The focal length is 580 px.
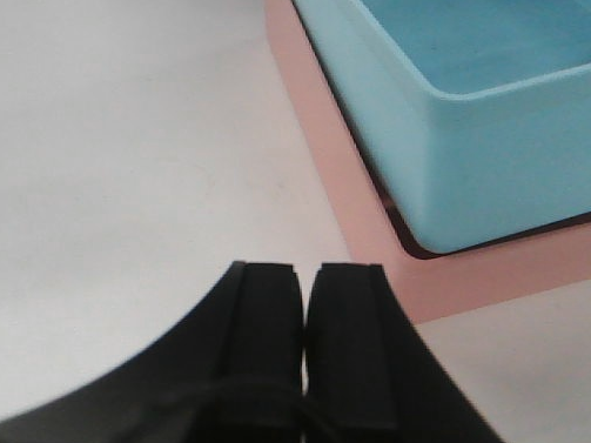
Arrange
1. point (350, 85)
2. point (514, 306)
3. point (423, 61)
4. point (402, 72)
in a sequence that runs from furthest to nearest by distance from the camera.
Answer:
1. point (423, 61)
2. point (514, 306)
3. point (350, 85)
4. point (402, 72)

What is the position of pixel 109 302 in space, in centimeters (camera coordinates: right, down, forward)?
(-10.9, 4.7, 34.7)

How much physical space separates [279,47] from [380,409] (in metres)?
0.395

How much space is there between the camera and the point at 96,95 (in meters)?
0.436

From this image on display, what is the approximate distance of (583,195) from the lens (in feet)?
0.861

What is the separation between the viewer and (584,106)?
0.726 ft

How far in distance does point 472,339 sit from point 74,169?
27.7 cm

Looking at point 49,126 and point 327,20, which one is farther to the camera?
point 49,126

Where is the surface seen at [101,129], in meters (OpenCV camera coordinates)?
(-0.140, -0.067, 0.418)

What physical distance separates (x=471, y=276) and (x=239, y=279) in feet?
0.692

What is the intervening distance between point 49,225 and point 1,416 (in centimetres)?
12.1

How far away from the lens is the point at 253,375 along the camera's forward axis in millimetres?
80

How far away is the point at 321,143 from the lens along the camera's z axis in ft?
1.194

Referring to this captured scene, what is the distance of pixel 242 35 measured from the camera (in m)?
0.491

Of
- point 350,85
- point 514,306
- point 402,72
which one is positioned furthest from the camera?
point 514,306

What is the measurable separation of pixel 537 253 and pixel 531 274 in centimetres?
2.9

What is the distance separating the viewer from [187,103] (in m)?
0.439

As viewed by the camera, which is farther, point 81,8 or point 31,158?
point 81,8

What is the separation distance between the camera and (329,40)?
292 millimetres

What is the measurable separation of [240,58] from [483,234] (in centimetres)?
28.9

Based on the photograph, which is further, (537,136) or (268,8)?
(268,8)

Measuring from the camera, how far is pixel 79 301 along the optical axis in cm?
34.5

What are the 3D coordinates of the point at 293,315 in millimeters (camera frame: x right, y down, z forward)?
(0, 15, 97)
